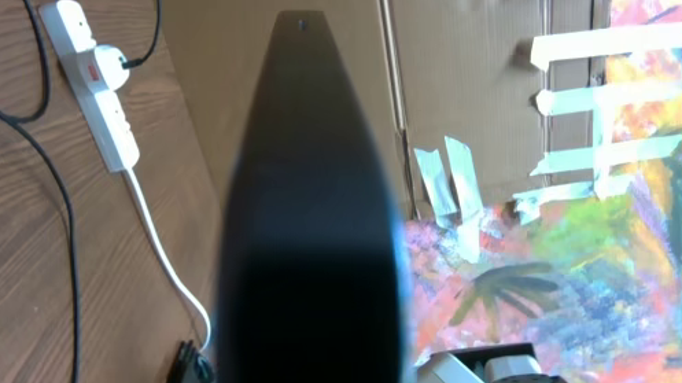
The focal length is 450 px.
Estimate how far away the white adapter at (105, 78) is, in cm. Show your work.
Physical span ≈ 6.6 cm
Edges: (75, 92), (126, 69)
Apparent span = √((126 − 75)² + (92 − 69)²) = 56 px
Distance = focal length × physical span ÷ apparent span = 450 × 6.6 ÷ 56 = 53.0 cm
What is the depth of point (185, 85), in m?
0.922
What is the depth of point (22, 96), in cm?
43.9
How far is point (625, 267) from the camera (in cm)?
110.7
